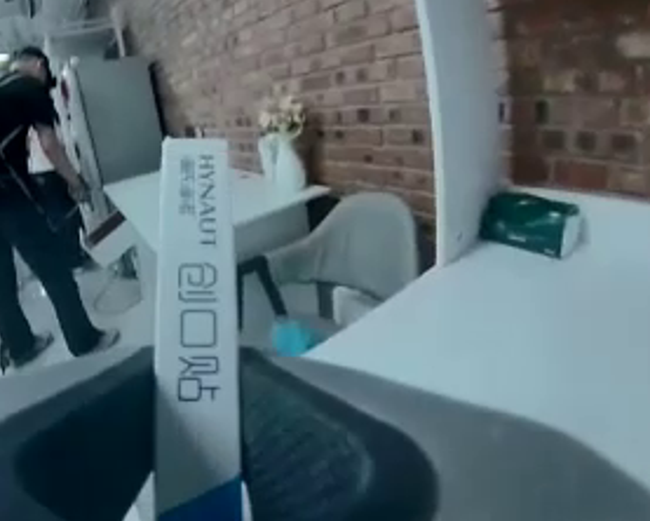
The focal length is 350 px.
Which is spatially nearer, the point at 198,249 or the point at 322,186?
the point at 198,249

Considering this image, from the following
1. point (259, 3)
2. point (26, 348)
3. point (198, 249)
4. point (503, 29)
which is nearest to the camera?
point (198, 249)

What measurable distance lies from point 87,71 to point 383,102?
1.999m

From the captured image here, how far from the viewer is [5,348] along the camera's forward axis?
139.1 centimetres

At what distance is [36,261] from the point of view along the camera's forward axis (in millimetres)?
1326

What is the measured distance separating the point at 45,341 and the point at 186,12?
200.5 centimetres

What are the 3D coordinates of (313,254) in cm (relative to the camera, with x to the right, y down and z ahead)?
(-3.5, -1.7, 111.5)

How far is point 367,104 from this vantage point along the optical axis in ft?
3.321

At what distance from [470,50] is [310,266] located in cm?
73.6

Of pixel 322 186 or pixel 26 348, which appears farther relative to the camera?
pixel 26 348

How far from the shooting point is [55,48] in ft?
6.352

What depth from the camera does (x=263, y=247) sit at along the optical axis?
114.0cm

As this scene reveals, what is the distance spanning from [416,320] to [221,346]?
48.6 centimetres

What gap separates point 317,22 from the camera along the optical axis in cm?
98.2

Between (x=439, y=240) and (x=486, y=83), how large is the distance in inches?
12.43

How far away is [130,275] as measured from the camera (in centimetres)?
230.5

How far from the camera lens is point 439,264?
67.5 centimetres

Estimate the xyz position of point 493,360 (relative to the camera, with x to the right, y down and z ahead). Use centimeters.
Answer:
(21.4, 12.8, 46.6)

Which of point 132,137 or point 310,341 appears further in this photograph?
point 132,137

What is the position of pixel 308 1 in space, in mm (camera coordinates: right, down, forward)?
(-2, -817, 961)

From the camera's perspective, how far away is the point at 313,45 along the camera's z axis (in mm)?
1040

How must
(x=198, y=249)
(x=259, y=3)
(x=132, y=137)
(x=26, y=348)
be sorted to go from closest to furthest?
(x=198, y=249) → (x=259, y=3) → (x=26, y=348) → (x=132, y=137)

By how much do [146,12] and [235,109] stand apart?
4.191 feet
